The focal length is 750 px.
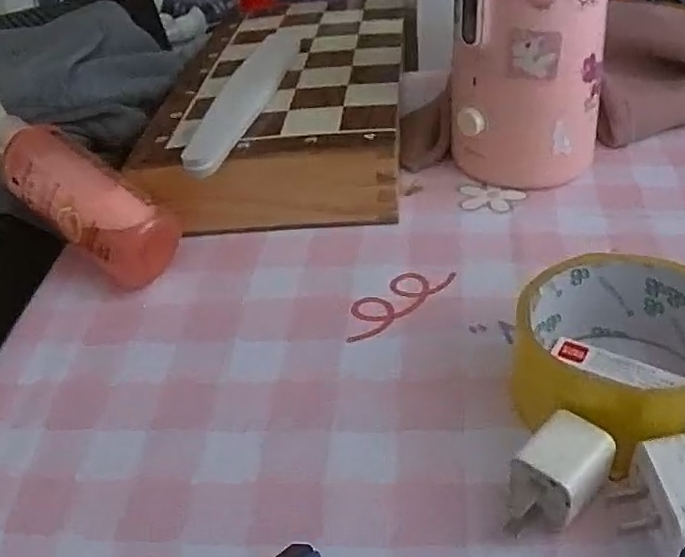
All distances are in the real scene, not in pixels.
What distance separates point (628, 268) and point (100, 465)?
0.229 m

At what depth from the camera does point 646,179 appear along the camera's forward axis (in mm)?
411

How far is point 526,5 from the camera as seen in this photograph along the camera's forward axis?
1.137 ft

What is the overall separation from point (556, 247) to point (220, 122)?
18.6 cm

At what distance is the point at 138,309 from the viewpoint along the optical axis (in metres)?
0.361

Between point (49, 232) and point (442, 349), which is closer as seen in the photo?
point (442, 349)

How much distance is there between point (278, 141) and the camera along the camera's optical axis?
38.1 cm

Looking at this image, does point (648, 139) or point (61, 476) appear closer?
point (61, 476)

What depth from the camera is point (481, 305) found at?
0.337m

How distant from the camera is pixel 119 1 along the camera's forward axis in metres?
0.571

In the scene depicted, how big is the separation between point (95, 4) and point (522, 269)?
380mm

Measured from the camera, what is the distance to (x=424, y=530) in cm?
24.6

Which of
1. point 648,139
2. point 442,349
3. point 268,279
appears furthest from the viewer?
point 648,139

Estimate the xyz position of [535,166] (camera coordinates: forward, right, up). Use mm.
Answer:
(400, 104, 63)

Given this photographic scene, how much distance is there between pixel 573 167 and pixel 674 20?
0.167 m

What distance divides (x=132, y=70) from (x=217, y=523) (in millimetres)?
325

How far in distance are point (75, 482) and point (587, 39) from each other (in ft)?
1.047

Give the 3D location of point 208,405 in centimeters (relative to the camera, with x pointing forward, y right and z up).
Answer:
(30.6, -5.7, -5.1)

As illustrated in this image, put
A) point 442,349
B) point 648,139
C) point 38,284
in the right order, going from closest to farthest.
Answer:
point 442,349, point 38,284, point 648,139

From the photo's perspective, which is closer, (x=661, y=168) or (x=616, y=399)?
(x=616, y=399)

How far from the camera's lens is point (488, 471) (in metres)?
0.262

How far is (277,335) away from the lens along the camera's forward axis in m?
0.335

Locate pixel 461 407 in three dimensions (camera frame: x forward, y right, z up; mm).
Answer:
(289, 47, -51)
